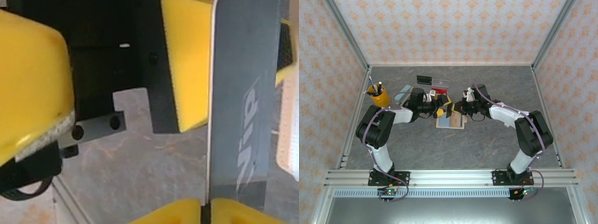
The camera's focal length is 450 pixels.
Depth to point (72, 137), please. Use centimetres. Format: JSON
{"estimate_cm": 18.6}
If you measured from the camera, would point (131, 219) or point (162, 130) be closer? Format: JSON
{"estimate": "point (162, 130)"}
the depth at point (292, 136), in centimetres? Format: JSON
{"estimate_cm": 21.4}
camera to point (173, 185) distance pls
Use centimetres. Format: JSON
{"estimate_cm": 36.9}
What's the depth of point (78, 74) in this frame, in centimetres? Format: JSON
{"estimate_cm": 17.8}
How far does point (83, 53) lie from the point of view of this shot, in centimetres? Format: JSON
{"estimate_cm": 17.9}
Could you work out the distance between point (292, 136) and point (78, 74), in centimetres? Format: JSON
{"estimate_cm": 10.6}
